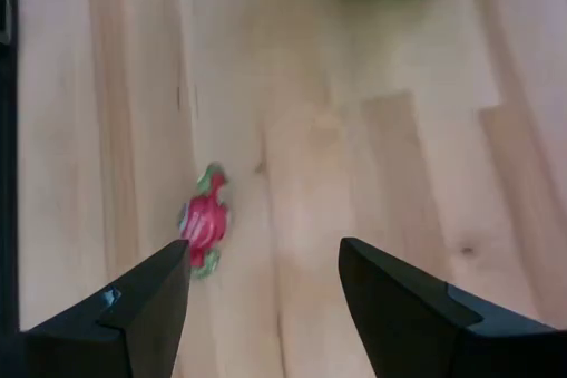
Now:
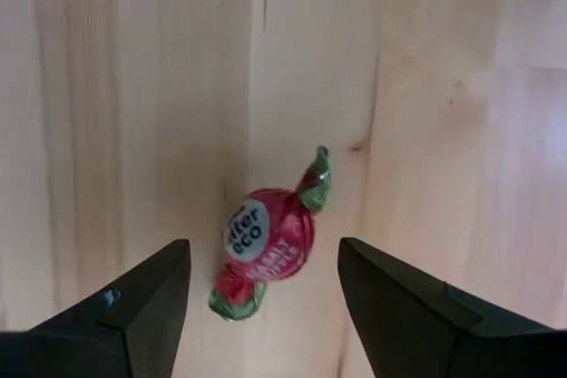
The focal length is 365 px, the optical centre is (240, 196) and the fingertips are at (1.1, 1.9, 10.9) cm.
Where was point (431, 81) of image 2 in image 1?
[295, 123]
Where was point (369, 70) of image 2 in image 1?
[257, 125]
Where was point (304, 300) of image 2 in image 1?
[244, 267]
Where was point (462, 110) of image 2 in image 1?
[320, 134]
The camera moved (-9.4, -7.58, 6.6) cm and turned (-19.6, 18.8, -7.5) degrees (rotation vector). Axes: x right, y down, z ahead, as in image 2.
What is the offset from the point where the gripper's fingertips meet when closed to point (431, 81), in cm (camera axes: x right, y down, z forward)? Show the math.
Match in image 1: (295, 123)
Lens distortion: small
With the camera's turn undone = (295, 123) rotated by (19.6, -18.8, 7.5) degrees = (192, -22)
Shift in x = 192 - 431 = -239 px
Pixels from centre = 192 - 240 = -48 px
Depth = (focal length · move right - pixels from centre · move ahead) / shift = (365 · (-9.4) - (-48) · 6.6) / (-239) = (-3431 - (-316.8)) / (-239) = -3114.2 / (-239) = 13.0 cm
Right of the camera = (x - centre x) · depth / focal length = (431 - 240) · 13.0 / 365 = 6.8 cm
Down from the camera = (y - centre y) · depth / focal length = (81 - 196) · 13.0 / 365 = -4.1 cm
From the fingertips = (right, down, depth) - fingertips = (6.8, -4.1, 13.0) - (1.1, 1.9, 10.9) = (5.7, -6.0, 2.1) cm
Between the fingers? no
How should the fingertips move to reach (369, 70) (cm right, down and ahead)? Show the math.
Match in image 1: (257, 125)
Lens distortion: small
With the camera's turn undone = (257, 125) rotated by (19.6, -18.8, 7.5) degrees = (148, -32)
Shift in x = 148 - 369 = -221 px
Pixels from centre = 148 - 240 = -92 px
Depth = (focal length · move right - pixels from centre · move ahead) / shift = (365 · (-9.4) - (-92) · 6.6) / (-221) = (-3431 - (-607.2)) / (-221) = -2823.8 / (-221) = 12.8 cm
Right of the camera = (x - centre x) · depth / focal length = (369 - 240) · 12.8 / 365 = 4.5 cm
Down from the camera = (y - centre y) · depth / focal length = (70 - 196) · 12.8 / 365 = -4.4 cm
From the fingertips = (right, down, depth) - fingertips = (4.5, -4.4, 12.8) - (1.1, 1.9, 10.9) = (3.4, -6.3, 1.9) cm
Between the fingers? no
